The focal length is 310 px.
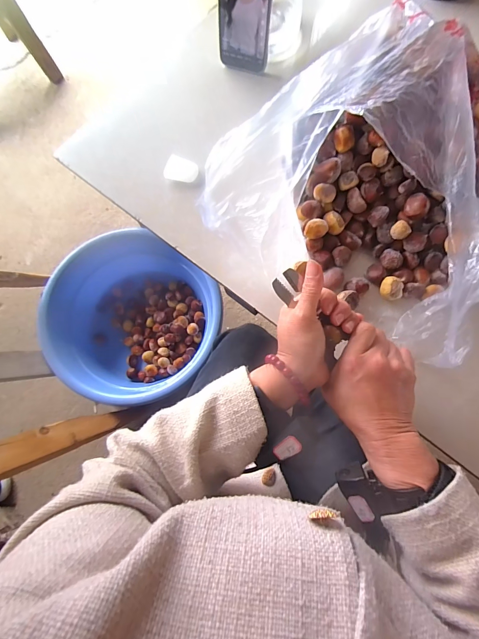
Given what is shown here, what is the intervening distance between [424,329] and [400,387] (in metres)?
0.114

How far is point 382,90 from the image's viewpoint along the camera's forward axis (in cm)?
28.4

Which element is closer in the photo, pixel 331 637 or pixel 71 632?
pixel 71 632

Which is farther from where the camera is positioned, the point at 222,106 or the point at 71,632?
the point at 222,106

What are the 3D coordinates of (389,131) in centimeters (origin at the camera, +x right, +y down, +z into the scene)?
(13.1, -16.3, 27.6)

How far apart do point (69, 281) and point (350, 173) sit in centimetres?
54.4

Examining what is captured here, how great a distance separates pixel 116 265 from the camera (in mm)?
703

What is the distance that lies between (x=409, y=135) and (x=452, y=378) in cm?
28.4

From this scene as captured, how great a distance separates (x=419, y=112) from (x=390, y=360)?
22.8 centimetres

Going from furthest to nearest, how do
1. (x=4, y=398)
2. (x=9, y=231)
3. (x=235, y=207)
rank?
(x=9, y=231) → (x=4, y=398) → (x=235, y=207)

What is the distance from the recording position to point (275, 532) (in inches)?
8.07

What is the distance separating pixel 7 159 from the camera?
1.159 m

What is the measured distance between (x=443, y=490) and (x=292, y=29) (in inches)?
27.41

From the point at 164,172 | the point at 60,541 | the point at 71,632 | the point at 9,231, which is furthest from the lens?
the point at 9,231

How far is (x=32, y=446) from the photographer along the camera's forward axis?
430mm

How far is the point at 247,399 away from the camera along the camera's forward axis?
11.96 inches

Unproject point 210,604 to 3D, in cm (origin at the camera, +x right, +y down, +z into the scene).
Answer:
(-1.6, 15.6, 16.6)

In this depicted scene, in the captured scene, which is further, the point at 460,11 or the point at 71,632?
the point at 460,11

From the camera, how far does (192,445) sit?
0.291 m

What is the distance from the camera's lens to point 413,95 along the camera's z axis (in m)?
0.281

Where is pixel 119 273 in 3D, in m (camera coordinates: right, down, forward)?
(-0.272, -0.103, 0.713)

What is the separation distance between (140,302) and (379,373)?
1.839 ft

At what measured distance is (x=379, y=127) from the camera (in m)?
0.273
